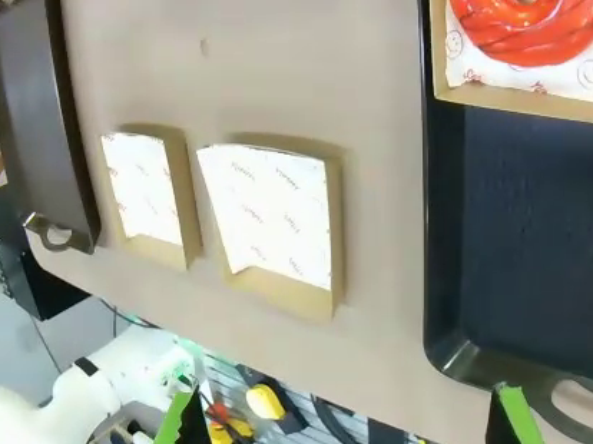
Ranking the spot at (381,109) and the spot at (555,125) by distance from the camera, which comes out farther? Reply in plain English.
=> I'd go with the spot at (381,109).
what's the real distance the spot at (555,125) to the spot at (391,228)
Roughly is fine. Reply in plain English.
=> Straight line: 15 cm.
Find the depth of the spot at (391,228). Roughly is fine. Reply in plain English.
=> Depth: 39 cm.
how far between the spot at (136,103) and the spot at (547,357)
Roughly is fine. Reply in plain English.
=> About 47 cm.
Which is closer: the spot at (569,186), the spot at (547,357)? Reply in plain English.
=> The spot at (569,186) is nearer the lens.
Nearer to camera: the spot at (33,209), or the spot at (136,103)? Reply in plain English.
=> It's the spot at (136,103).
